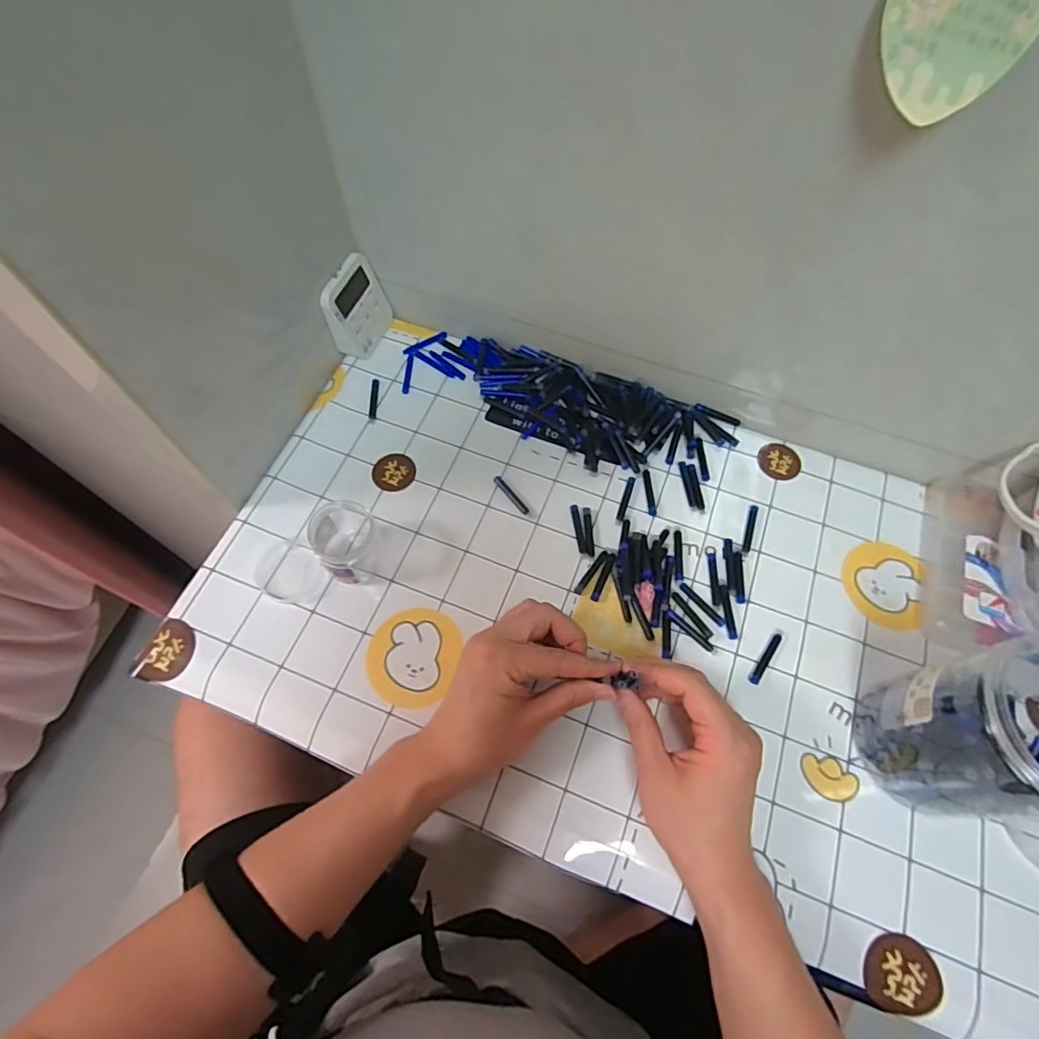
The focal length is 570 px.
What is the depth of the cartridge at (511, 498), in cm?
52.7
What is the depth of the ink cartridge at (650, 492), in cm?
52.9
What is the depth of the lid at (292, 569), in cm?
48.6
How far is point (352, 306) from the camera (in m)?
0.566
